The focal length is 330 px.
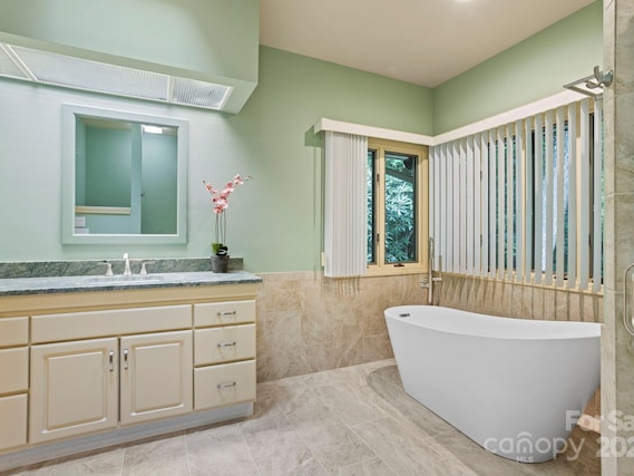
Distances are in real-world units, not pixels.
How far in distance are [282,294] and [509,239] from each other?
1.89 meters

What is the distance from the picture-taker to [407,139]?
3.22 meters

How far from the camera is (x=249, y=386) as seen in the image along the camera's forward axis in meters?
2.21

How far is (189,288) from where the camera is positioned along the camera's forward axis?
6.76 ft

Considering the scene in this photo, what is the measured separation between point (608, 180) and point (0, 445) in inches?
118

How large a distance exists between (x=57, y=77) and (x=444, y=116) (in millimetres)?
3196

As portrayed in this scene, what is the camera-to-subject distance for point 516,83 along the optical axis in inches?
105

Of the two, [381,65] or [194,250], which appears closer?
[194,250]

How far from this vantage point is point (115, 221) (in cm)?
240

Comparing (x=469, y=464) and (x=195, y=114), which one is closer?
(x=469, y=464)

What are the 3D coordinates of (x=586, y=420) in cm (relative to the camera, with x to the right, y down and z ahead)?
(174, 118, 211)

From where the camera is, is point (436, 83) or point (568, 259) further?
point (436, 83)

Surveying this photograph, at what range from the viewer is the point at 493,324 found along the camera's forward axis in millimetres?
2527

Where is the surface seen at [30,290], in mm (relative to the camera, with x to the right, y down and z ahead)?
(-1451, 266, 1729)

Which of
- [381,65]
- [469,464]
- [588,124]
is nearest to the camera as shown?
[469,464]

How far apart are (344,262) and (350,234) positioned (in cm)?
25

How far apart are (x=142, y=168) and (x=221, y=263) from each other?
905mm

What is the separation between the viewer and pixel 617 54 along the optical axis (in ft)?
3.88

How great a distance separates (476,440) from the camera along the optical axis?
6.29 feet

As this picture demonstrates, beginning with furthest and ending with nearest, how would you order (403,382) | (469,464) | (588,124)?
(403,382)
(588,124)
(469,464)

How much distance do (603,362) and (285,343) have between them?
214 cm

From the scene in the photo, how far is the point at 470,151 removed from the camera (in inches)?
116

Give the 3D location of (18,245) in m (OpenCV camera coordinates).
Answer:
(-1.89, 0.05, 2.17)
